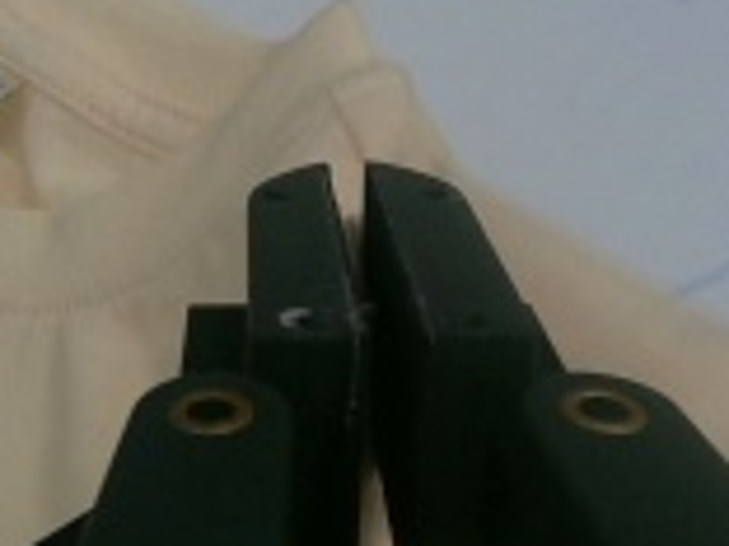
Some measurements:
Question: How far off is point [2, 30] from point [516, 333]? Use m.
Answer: 0.159

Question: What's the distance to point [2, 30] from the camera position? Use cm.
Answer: 19.9

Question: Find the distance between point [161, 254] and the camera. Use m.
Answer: 0.178

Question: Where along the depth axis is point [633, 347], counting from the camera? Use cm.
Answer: 17.5

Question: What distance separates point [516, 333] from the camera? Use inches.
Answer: 3.0

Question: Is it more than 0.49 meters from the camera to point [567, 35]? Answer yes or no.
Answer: No.

